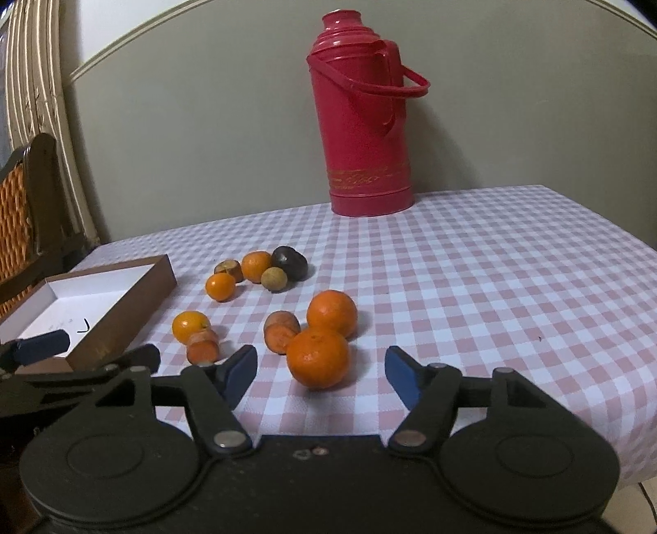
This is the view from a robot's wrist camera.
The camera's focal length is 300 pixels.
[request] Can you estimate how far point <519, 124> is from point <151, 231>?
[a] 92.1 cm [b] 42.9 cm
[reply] a
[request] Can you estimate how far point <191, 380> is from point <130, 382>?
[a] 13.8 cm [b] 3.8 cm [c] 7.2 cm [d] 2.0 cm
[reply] d
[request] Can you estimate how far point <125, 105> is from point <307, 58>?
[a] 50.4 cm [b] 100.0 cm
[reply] a
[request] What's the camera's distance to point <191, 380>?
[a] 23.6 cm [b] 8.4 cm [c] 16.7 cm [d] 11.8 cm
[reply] b
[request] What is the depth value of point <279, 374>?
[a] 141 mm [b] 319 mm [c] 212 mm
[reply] c
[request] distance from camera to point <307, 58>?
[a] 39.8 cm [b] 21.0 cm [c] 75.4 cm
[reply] a
